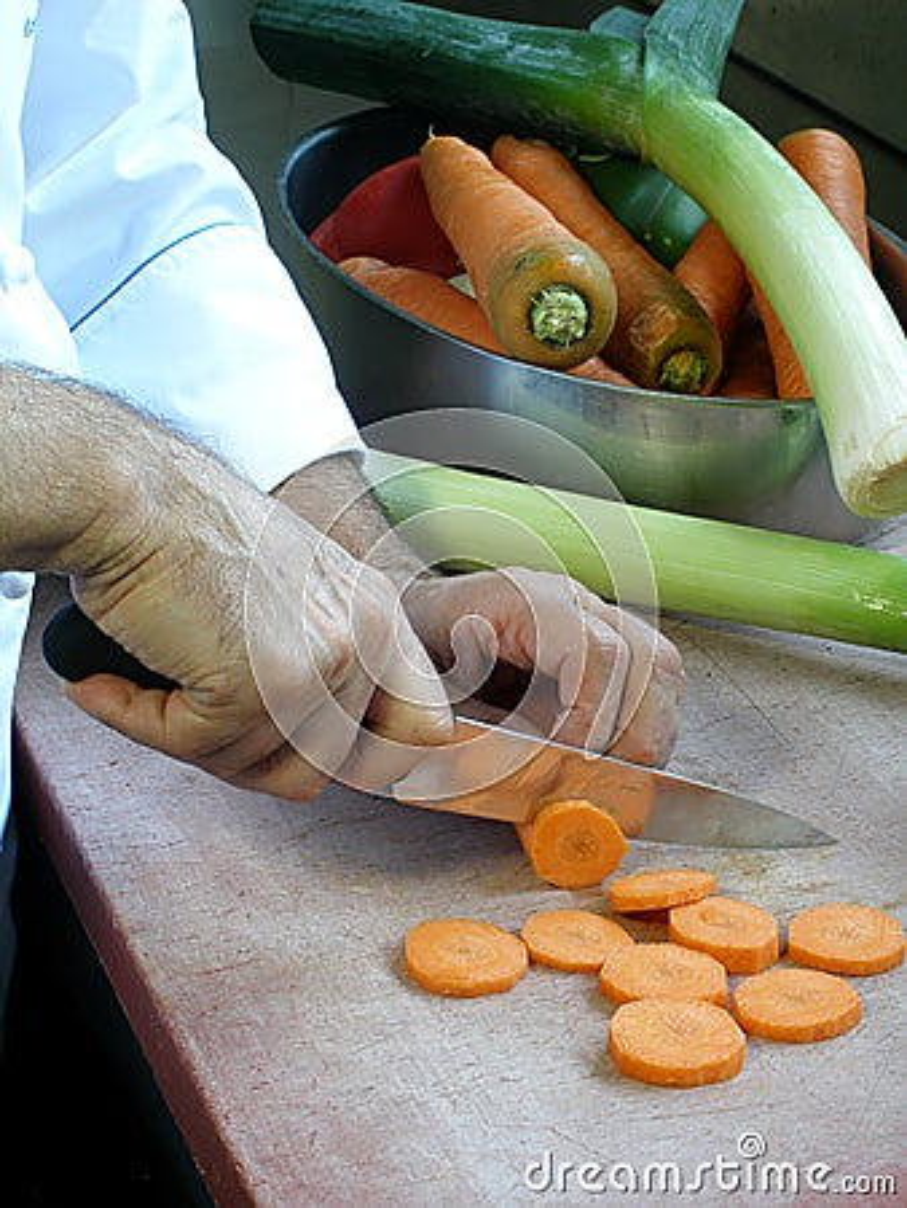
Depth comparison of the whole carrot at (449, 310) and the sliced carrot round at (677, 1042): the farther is the whole carrot.
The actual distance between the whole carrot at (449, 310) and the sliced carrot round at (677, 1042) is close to 0.4 m.
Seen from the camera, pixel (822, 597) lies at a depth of 1.2 m.
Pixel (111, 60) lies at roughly 1.2 m from the camera.
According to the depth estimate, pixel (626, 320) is 1.3 m from the camera.
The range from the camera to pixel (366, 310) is 1.3 m.
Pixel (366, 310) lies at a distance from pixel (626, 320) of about 0.1 m.
